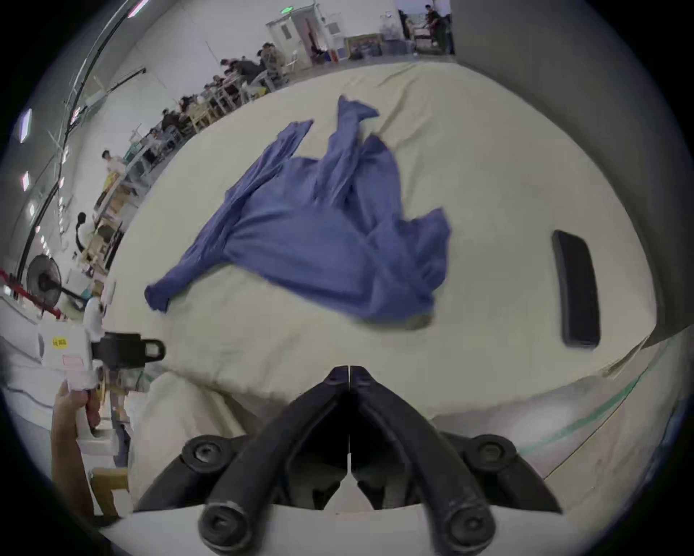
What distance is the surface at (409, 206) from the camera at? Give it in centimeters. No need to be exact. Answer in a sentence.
The distance from the camera to the surface at (409, 206) is 28 centimeters.
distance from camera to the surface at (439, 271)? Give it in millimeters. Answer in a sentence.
The distance from the camera to the surface at (439, 271) is 238 millimeters.
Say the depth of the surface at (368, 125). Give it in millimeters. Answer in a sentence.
From the lens, the surface at (368, 125) is about 362 millimeters away.
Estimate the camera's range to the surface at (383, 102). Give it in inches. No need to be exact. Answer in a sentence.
Looking through the camera, the surface at (383, 102) is about 16 inches away.
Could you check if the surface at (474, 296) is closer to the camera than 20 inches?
yes
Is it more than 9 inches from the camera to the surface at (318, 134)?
yes
